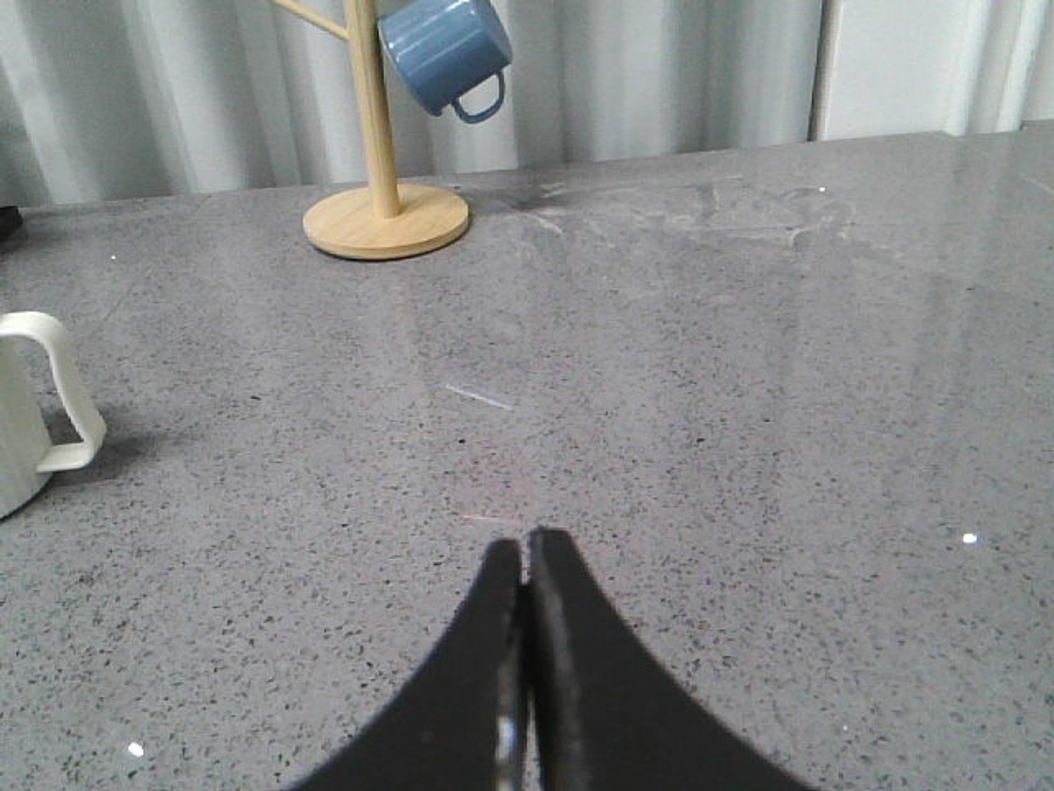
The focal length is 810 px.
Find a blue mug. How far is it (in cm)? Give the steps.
Position in the image: (445, 45)
Edges: (405, 82), (504, 33)
Span in pixels = √((504 - 405)² + (82 - 33)²) = 110 px
Physical span ≈ 7.7 cm
Distance from the camera = focal length · physical span / span in pixels = 810 · 7.7 / 110 = 56.7 cm
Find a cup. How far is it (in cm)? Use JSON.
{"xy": [30, 457], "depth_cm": 36.9}
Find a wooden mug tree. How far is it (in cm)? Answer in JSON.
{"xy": [382, 221], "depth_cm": 61.3}
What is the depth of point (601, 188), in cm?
68.2
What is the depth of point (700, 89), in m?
0.750
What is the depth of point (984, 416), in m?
0.385
